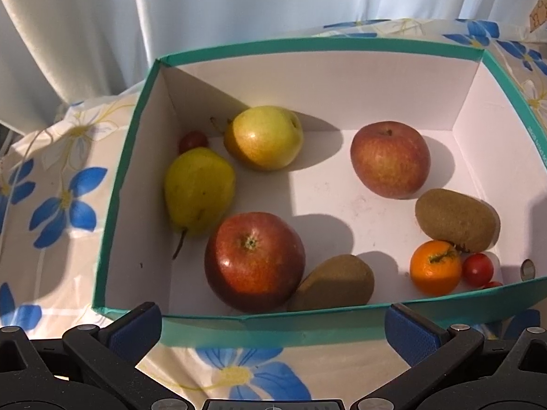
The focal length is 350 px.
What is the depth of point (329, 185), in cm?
30.6
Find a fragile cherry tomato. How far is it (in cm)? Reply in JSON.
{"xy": [478, 269], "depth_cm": 23.8}
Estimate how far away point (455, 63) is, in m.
0.252
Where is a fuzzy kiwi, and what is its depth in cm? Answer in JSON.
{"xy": [334, 284], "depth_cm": 22.7}
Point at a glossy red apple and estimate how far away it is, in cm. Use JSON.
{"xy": [255, 261], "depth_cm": 21.9}
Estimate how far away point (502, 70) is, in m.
0.221
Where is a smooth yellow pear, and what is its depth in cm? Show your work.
Position in the image: (199, 191)
Opposite edges: (166, 205), (234, 193)
Size in pixels = √((234 − 166)² + (205 − 193)²) = 69 px
Real size ≈ 5.3 cm
Depth = focal length × real size ÷ size in pixels = 350 × 5.3 ÷ 69 = 26.9 cm
